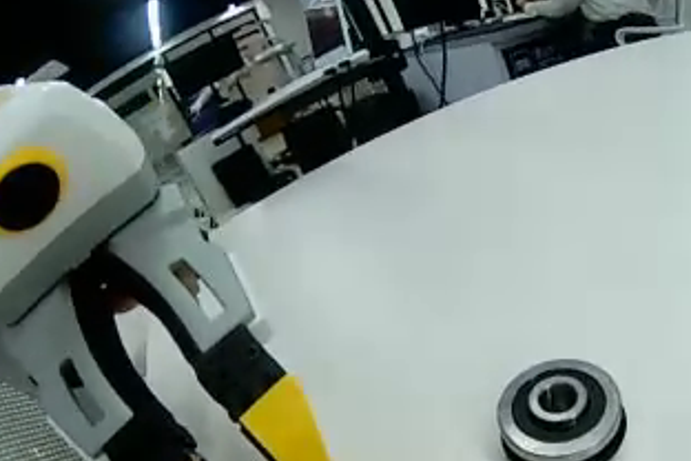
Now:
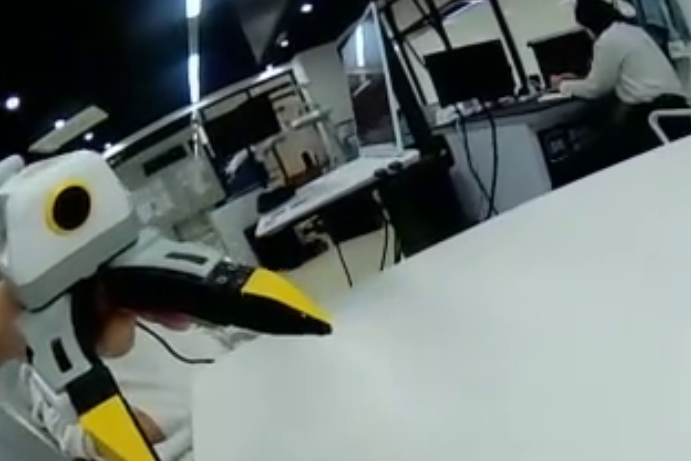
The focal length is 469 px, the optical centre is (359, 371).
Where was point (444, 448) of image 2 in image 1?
[379, 279]
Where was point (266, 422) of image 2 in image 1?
hidden
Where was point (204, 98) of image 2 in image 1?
[166, 42]
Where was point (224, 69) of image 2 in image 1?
[184, 11]
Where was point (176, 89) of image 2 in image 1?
[136, 35]
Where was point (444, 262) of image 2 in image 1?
[393, 147]
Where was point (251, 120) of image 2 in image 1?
[213, 58]
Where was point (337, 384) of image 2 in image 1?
[284, 251]
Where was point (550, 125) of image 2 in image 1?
[515, 43]
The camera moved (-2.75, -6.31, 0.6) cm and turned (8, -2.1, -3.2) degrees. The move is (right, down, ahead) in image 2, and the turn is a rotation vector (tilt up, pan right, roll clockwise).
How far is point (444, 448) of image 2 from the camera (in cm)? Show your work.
In image 1: (379, 279)
Lens distortion: small
Without the rotation = (379, 279) rotated by (-8, 2.1, 3.2) degrees = (399, 347)
Disparity in y = 347 - 448 = -101 px
Pixels from centre = 347 - 371 = -24 px
Depth = (focal length * move down - pixels from centre * move ahead) / disparity = (469 * (-6.31) - (-24) * 0.6) / (-101) = (-2959.39 - (-14.4)) / (-101) = -2944.99 / (-101) = 29.2 cm
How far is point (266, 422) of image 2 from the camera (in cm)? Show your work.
In image 1: hidden, so can't triangulate
Estimated depth ≈ 40.0 cm
